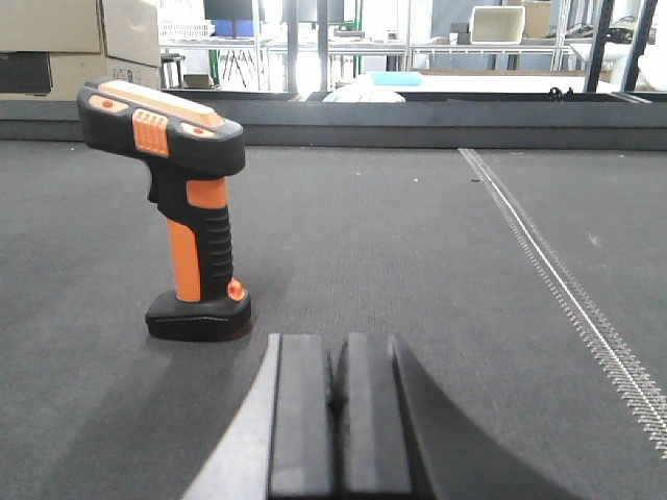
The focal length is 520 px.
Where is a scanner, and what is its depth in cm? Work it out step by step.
Position in the image: (189, 208)
Edge pixels: (154, 89), (205, 340)
Apparent size = sqrt((205 - 154)**2 + (340 - 89)**2) = 256 px
Physical size ~ 18.0 cm
Distance from the camera = focal length * physical size / apparent size = 520 * 18.0 / 256 = 36.6 cm
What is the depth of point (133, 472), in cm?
27.3
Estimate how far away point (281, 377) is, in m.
0.10
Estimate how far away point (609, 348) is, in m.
0.38
